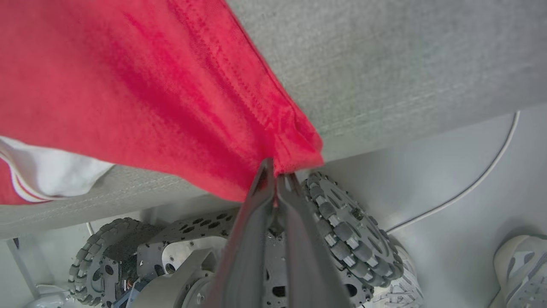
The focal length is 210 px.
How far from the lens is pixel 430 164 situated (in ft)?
1.09

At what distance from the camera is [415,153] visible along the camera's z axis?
329 millimetres

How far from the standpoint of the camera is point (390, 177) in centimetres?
34.8

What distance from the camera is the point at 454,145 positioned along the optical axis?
314 millimetres

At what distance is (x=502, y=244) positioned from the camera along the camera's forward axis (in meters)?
0.34

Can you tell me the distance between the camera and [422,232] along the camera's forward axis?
361mm

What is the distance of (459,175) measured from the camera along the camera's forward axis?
32.5 centimetres
